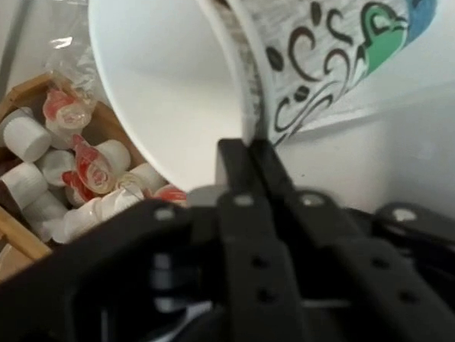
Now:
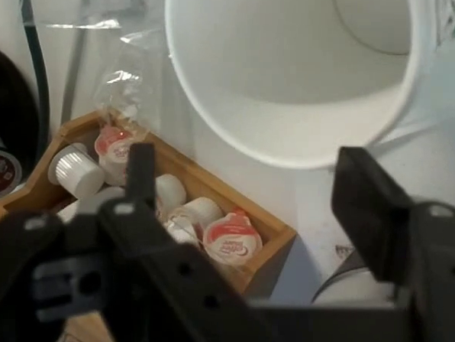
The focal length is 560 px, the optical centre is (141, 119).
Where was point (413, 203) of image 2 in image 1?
on the gripper
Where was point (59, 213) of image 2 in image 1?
[6, 175]
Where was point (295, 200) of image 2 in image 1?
hidden
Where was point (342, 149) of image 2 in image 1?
moved
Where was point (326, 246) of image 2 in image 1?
hidden
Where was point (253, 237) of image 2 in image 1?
hidden
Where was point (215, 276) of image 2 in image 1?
on the gripper
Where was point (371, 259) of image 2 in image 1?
on the gripper
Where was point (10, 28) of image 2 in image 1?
out of view
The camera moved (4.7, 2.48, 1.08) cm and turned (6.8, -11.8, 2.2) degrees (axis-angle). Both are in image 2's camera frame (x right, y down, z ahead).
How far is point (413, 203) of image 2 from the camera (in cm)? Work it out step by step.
Match in image 1: it moves with the camera, so can't triangulate
Estimated depth ≈ 13.0 cm
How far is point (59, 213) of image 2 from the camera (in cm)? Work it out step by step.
Match in image 1: (6, 175)
Lens distortion: small
With the camera's turn undone = (6, 175) rotated by (-6.8, 11.8, -2.2) degrees = (126, 244)
Parallax in x = 126 − 59 = 67 px
Pixels from centre = 126 − 141 = -15 px
Depth = (focal length × move right − pixels from centre × move ahead) / parallax = (560 × 4.7 − (-15) × 1.08) / 67 = (2632 − (-16.2)) / 67 = 2648.2 / 67 = 39.5 cm
